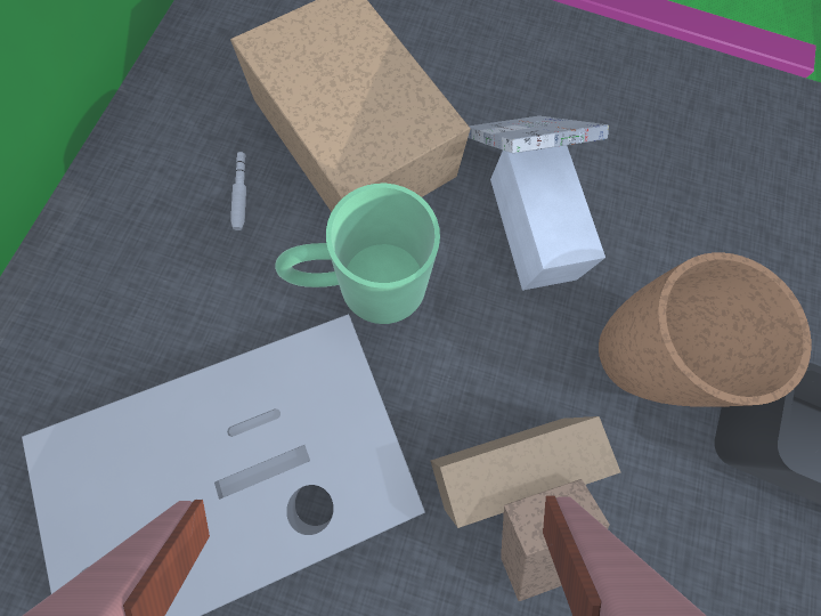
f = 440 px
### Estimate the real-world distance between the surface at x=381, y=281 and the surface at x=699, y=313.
23 cm

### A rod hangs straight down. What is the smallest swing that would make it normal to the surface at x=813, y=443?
0 degrees

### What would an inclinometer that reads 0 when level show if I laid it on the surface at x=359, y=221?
90 degrees

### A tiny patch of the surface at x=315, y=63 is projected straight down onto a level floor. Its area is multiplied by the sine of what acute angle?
90 degrees

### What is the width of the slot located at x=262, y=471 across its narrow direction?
1 cm

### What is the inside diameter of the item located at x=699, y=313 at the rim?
8 cm

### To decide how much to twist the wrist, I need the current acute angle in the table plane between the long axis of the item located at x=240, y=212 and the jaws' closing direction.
88 degrees

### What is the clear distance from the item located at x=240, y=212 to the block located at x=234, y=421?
10 cm

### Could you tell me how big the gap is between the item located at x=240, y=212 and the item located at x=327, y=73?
3 cm

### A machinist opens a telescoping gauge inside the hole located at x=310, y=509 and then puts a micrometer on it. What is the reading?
3 cm

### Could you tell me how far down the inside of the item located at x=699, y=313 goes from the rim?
9 cm

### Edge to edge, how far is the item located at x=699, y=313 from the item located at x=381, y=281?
13 cm

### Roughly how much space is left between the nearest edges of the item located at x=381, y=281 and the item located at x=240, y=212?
7 cm

